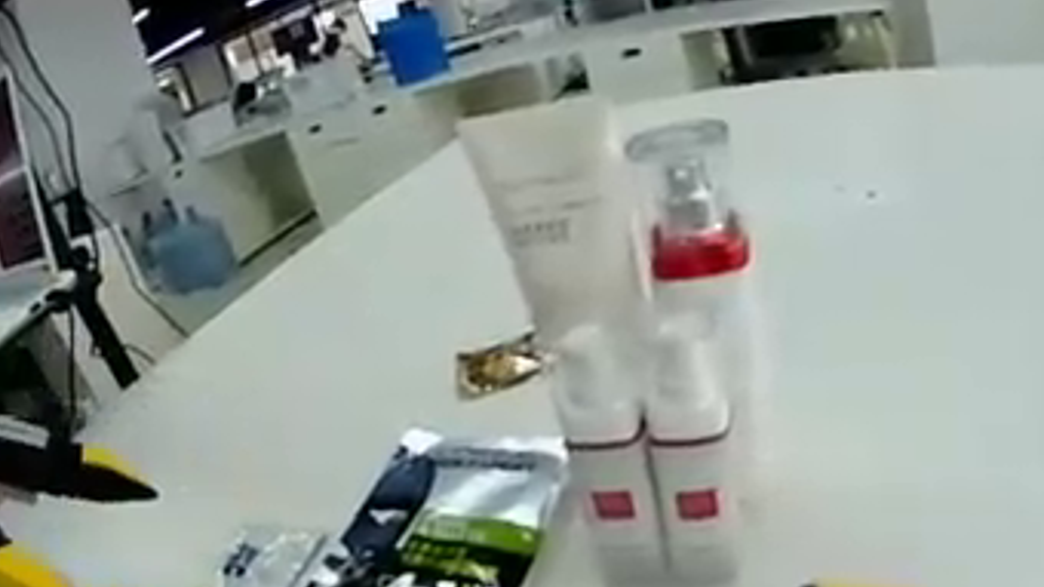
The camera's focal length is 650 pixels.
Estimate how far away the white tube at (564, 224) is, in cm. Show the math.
Physical size ≈ 4.9 cm
Endpoints: (502, 239), (628, 210)
Size in the image = √((628 - 502)² + (239 - 210)²) = 129 px
Distance = focal length · physical size / size in the image = 650 · 4.9 / 129 = 24.7 cm
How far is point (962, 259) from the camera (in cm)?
35.8
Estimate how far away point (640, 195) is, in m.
0.225
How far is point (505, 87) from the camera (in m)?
3.274
